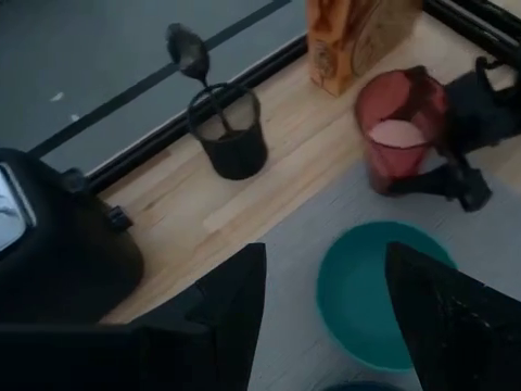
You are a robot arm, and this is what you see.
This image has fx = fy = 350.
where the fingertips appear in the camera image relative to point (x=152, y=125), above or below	below
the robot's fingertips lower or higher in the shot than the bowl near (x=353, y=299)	higher
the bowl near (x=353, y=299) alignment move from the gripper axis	right 5.2cm and down 19.2cm
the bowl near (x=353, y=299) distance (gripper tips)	31.7cm
